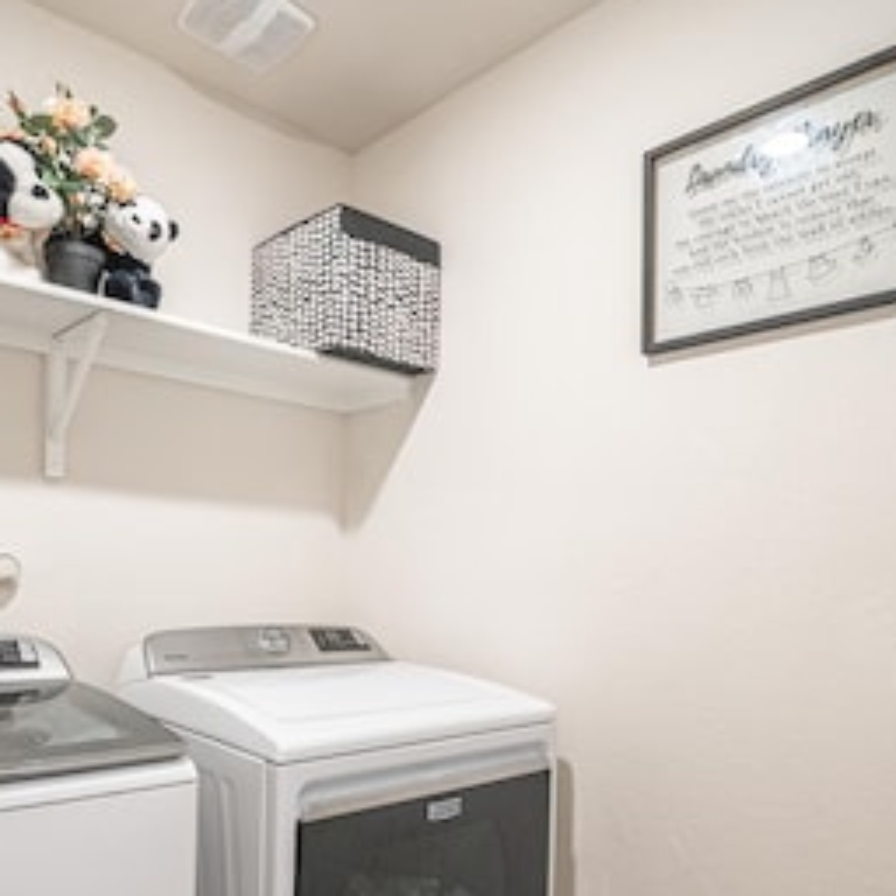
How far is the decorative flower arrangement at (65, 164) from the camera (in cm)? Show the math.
Endpoints: (12, 92), (96, 230)
Actual size ≈ 33.1 cm
Size in the image = √((96 − 12)² + (230 − 92)²) = 162 px
Focal length ≈ 780 px
Depth = focal length × actual size / size in the image = 780 × 33.1 / 162 = 159.4 cm
